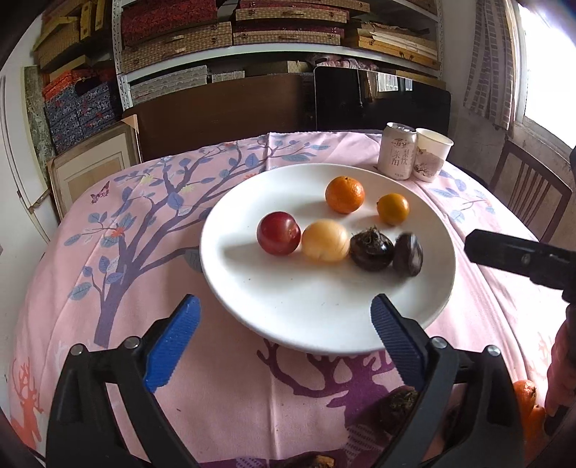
Tell me the distance between the surface at (x=135, y=127) and the surface at (x=223, y=395). Report lengths in inches. Answer in JSON.
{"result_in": 42.9}
Let me know whether the surface at (x=223, y=395) is farther from the camera than 7in. Answer in JSON.
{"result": false}
Depth of the surface at (x=257, y=202) from the viewer, in inches? Answer in JSON.
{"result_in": 10.4}
Given the surface at (x=170, y=80) and the surface at (x=216, y=241), return the one farther from the camera. Answer in JSON.
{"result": "surface at (x=170, y=80)"}
How much depth separates the surface at (x=376, y=396) from the surface at (x=135, y=127), in inches? Answer in JSON.
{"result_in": 25.0}
